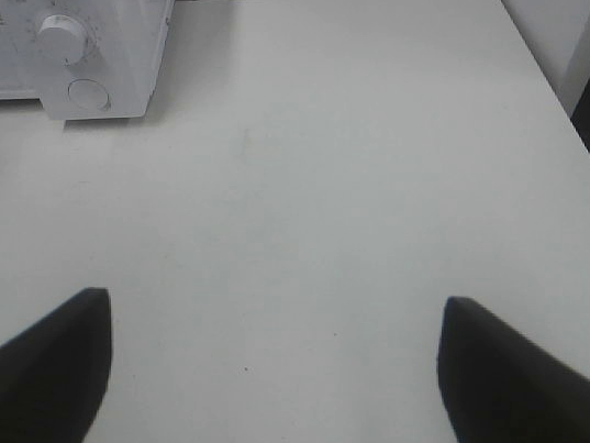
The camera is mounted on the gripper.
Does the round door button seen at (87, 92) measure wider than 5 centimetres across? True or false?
false

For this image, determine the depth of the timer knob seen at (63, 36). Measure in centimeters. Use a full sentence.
From where the picture was taken, the timer knob seen at (63, 36) is about 44.3 centimetres away.

